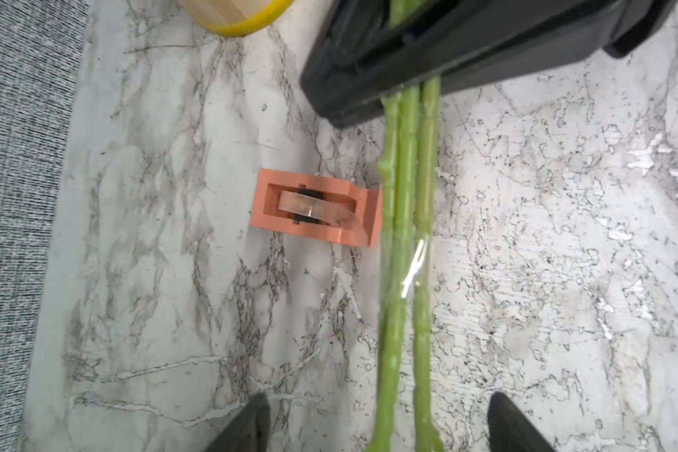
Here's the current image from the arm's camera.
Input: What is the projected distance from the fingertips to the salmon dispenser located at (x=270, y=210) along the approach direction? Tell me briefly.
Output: The approach-axis offset between the TCP and the salmon dispenser located at (x=270, y=210) is 154 millimetres.
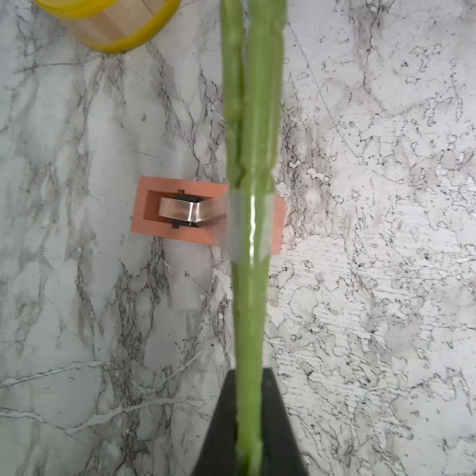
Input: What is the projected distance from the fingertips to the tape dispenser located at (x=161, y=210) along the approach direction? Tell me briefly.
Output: The approach-axis offset between the TCP and the tape dispenser located at (x=161, y=210) is 136 millimetres.
